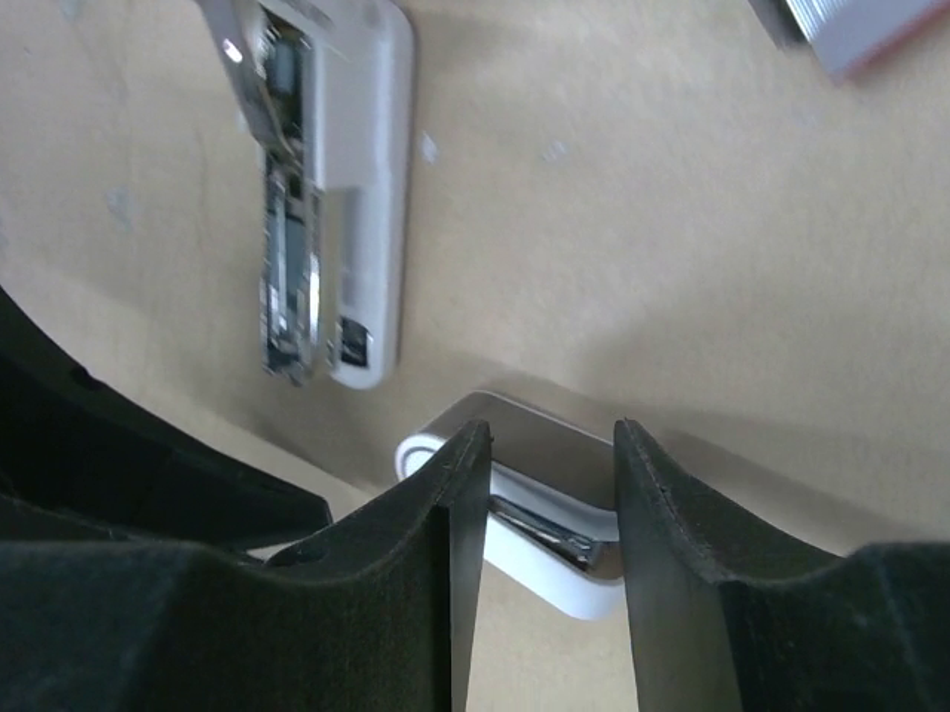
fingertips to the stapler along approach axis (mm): 58
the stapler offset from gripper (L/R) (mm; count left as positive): +51
